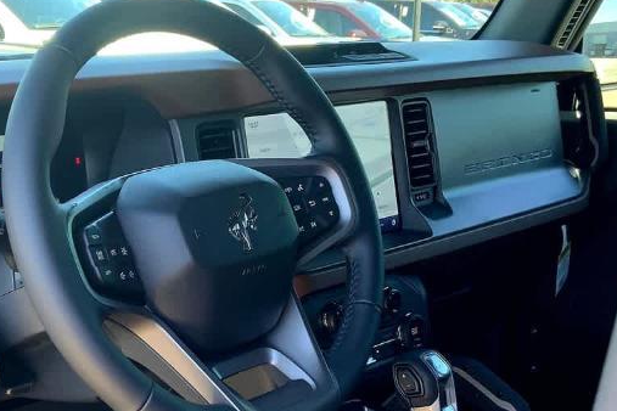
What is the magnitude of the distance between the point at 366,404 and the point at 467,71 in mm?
1102

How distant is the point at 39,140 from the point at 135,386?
37 centimetres

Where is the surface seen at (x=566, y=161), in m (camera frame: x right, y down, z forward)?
(0.87, -0.15, 3.71)

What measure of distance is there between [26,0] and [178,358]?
613 cm

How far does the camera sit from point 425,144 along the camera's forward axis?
9.85ft

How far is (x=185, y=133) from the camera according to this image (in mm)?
2254

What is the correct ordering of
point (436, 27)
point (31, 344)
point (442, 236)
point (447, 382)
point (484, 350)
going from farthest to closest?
point (436, 27) → point (484, 350) → point (442, 236) → point (447, 382) → point (31, 344)

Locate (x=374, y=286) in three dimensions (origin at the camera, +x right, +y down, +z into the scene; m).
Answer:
(0.12, 0.15, 1.92)

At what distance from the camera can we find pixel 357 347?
1.82 m

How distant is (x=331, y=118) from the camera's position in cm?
198

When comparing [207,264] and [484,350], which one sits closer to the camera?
[207,264]

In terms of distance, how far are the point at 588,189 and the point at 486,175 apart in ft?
1.79

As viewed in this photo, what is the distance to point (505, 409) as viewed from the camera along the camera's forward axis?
2682 mm

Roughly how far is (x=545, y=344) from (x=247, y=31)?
2221 millimetres

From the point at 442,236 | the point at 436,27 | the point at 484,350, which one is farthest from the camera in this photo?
the point at 436,27

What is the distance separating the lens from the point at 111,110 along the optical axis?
2200 mm

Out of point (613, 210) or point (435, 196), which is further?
point (613, 210)

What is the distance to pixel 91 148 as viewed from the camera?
2203 mm

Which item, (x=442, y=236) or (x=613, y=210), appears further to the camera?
(x=613, y=210)

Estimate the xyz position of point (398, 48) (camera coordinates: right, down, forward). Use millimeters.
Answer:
(263, -465, 3204)

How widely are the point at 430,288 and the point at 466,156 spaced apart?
1.33 ft

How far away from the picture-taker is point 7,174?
4.67 feet

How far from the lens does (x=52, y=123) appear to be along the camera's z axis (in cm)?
147
